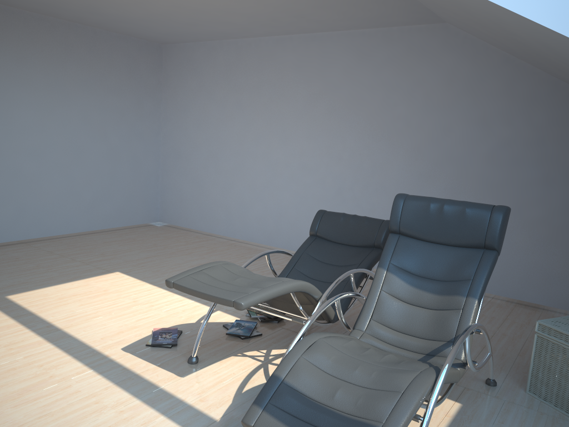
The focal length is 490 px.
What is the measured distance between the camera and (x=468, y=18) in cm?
381

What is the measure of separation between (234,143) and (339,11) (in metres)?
2.67

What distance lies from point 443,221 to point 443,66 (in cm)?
289

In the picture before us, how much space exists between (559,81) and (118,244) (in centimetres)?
561

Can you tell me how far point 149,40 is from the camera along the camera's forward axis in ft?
25.0

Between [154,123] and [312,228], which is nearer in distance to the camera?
[312,228]

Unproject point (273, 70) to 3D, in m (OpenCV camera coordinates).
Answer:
(-0.16, -1.96, 6.76)

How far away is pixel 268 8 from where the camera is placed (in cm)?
528

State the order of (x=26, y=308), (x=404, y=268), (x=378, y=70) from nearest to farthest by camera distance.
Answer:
(x=404, y=268) < (x=26, y=308) < (x=378, y=70)

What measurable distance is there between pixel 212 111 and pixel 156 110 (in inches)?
44.6

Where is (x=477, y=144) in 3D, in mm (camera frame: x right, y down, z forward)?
(2090, -749, 5333)

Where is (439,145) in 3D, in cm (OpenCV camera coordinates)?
(175, -77, 557)

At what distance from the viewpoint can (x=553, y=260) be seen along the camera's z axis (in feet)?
16.5

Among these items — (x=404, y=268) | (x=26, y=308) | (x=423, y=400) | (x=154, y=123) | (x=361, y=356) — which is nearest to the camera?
(x=423, y=400)

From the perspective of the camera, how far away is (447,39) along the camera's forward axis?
5418 mm

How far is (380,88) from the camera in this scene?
5.90 m

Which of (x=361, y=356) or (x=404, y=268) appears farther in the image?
(x=404, y=268)

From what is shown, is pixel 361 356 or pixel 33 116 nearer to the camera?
pixel 361 356

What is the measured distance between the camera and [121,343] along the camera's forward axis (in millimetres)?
3669

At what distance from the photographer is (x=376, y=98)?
19.5 feet

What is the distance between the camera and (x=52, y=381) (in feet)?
10.1

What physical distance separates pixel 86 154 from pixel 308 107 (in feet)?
10.7

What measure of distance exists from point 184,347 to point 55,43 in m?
4.85
